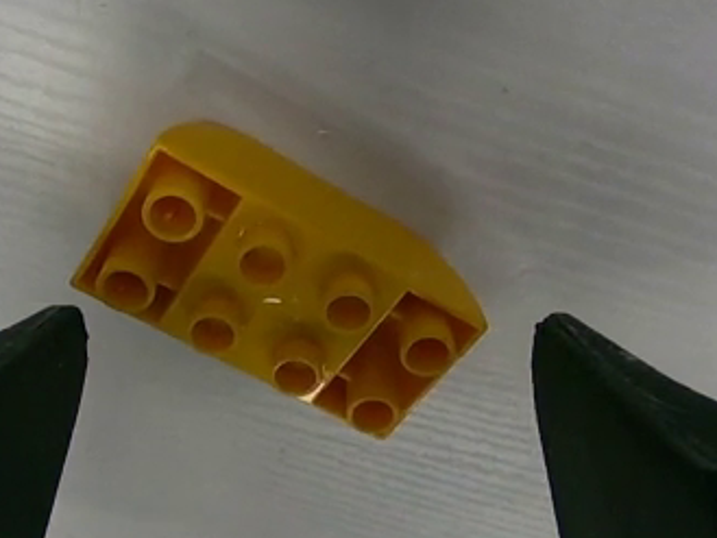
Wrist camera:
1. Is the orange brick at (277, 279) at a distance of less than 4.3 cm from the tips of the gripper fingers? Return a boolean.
True
